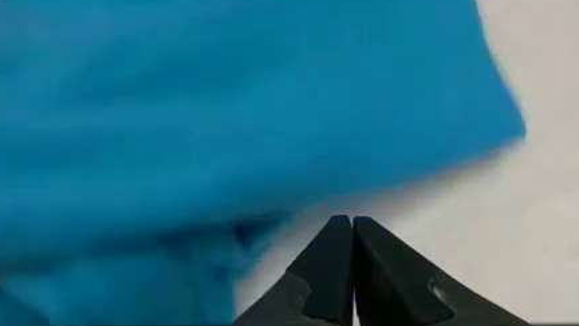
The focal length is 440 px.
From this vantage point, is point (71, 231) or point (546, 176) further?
point (546, 176)

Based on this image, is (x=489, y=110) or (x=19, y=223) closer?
(x=19, y=223)

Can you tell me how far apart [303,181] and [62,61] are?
0.099 metres

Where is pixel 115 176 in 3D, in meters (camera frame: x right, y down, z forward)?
(-0.059, 0.005, 0.151)

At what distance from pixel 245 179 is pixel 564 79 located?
181mm

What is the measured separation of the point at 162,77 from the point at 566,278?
0.190 m

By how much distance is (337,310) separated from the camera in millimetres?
62

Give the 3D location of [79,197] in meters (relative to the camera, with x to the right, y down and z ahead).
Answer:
(-0.069, 0.011, 0.146)

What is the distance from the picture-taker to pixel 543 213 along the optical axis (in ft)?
0.631

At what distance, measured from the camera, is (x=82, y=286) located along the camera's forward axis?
0.144 meters

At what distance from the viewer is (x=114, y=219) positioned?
0.478 ft

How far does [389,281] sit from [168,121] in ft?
0.374

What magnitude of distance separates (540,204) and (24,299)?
208 mm

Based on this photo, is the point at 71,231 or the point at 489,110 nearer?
the point at 71,231

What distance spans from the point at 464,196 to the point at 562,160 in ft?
0.199

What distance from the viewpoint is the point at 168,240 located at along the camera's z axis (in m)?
0.156

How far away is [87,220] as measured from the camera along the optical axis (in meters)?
0.144

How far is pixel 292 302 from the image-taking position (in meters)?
0.065

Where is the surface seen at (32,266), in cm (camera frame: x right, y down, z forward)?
(-8.3, 3.4, 14.4)

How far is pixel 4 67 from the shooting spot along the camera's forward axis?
160mm

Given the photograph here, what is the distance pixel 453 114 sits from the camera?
19.2 centimetres
